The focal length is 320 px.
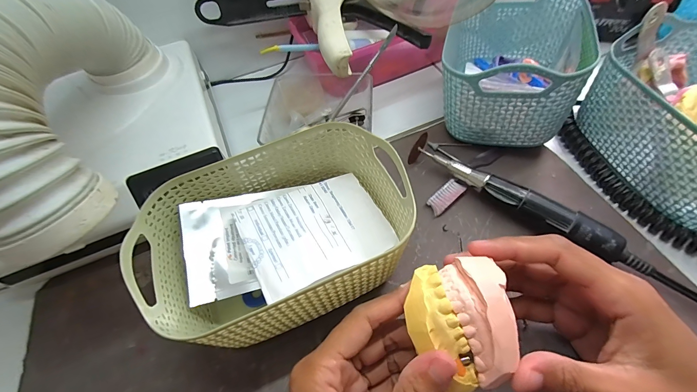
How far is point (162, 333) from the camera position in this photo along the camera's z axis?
0.17 meters

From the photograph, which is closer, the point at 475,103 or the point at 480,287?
the point at 480,287

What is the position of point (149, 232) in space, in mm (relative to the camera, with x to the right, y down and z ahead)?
(-133, 24, 213)

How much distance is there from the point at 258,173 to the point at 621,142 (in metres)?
0.31

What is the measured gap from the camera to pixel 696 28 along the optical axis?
28.6 centimetres

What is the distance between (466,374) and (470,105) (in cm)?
20.9

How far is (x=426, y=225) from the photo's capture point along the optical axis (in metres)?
0.28

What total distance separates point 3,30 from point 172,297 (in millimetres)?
167

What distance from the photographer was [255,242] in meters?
0.23

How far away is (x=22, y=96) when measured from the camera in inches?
6.37

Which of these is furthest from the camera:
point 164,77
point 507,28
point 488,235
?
point 507,28

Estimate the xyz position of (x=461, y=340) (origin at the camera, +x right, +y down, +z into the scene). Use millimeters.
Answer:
(58, 75, 165)

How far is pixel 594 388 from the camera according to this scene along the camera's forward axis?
0.498ft

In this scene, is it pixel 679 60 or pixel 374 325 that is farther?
pixel 679 60

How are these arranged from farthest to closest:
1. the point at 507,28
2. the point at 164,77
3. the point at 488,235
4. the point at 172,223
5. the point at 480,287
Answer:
the point at 507,28
the point at 164,77
the point at 488,235
the point at 172,223
the point at 480,287

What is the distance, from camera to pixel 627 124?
0.875ft

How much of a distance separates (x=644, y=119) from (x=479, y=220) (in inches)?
5.79

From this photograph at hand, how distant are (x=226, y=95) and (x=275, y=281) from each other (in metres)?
0.28

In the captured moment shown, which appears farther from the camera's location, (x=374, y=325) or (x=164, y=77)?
(x=164, y=77)

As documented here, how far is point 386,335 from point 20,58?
24.9 centimetres

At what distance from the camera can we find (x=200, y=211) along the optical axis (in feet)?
0.79

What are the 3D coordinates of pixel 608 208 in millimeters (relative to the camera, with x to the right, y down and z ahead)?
(226, 11, 278)

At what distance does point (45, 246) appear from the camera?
16.2 centimetres
